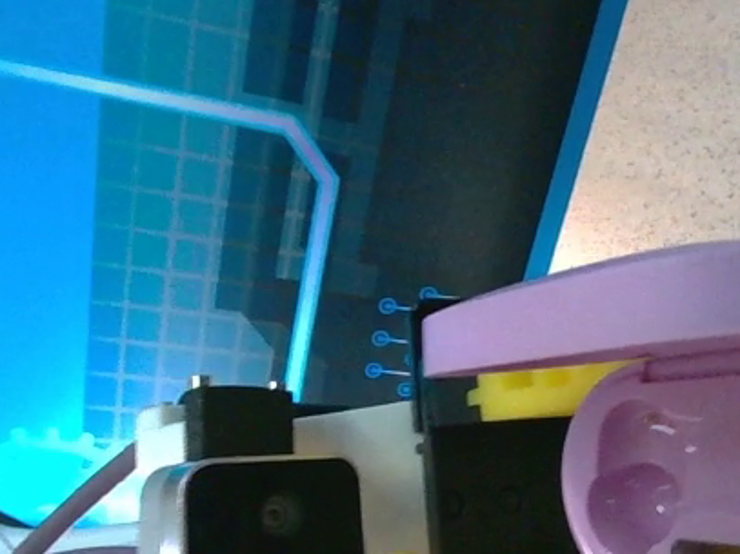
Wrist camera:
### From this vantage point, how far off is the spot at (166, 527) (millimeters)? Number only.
135

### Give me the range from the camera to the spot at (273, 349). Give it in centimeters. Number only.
72.9

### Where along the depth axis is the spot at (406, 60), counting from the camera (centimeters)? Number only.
65.6

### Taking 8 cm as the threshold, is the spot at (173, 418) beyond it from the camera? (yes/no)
yes

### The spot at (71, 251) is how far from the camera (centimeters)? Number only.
67.4

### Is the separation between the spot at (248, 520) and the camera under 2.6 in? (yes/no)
no

